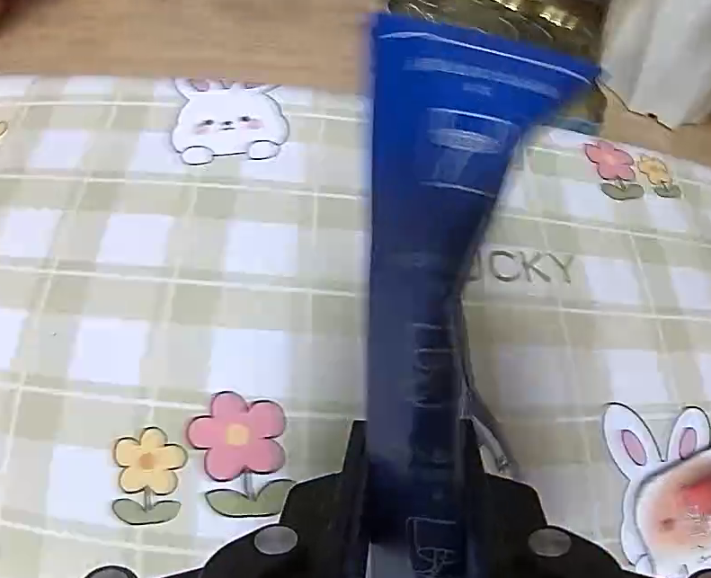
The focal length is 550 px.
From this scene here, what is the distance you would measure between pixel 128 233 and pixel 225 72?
18.4 centimetres

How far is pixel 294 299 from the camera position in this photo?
260 mm

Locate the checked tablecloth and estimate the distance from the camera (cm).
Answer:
(54, 281), 24.4 cm

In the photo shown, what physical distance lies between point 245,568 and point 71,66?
17.03 inches

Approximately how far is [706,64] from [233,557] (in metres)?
0.487

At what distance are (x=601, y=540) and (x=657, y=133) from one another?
0.384 metres

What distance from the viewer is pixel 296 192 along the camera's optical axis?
295 mm

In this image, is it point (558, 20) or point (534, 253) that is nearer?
point (534, 253)

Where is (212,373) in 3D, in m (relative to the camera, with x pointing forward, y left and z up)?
(0.234, 0.063, -0.036)

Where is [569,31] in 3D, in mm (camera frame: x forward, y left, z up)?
(512, -222, 275)

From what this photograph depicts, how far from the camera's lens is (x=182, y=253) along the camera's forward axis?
0.264 meters

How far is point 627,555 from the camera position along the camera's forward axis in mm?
211

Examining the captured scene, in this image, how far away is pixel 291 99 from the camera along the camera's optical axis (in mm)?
335

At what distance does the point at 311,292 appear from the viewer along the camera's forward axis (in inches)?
10.36

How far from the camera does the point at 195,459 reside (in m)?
0.213

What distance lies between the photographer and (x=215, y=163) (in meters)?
0.298

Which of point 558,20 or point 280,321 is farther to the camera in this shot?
point 558,20

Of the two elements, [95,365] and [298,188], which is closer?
[95,365]

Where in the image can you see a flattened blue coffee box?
(440, 281)
